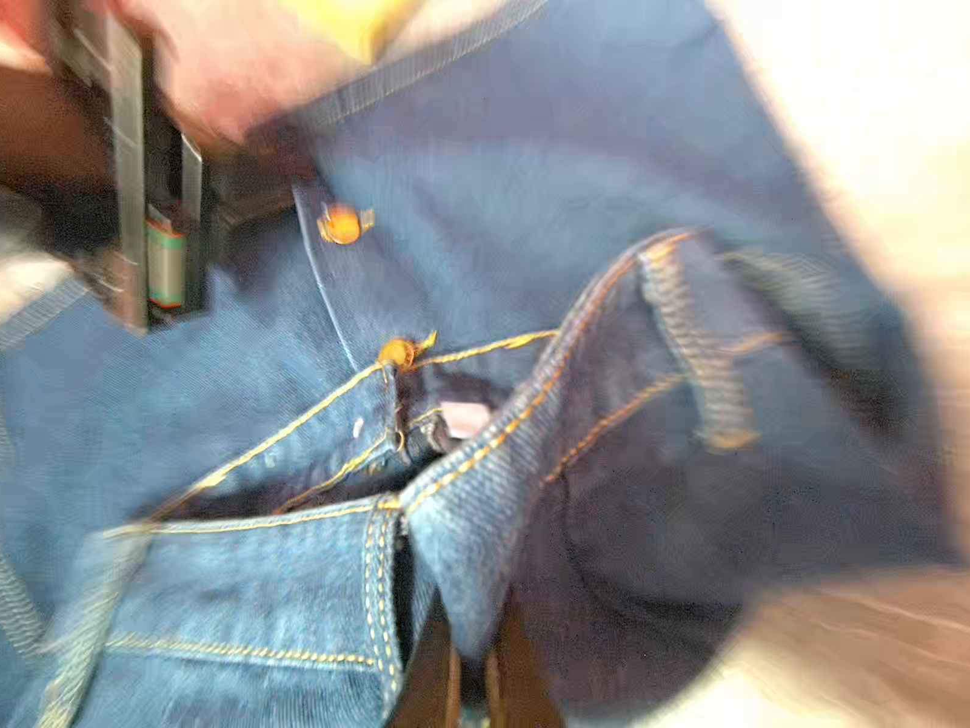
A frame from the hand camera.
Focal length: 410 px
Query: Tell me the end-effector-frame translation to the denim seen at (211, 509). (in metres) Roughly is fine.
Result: Move 0.12 metres to the left, 0.05 metres down and 0.08 metres forward.
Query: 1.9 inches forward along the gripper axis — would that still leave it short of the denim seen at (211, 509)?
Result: yes
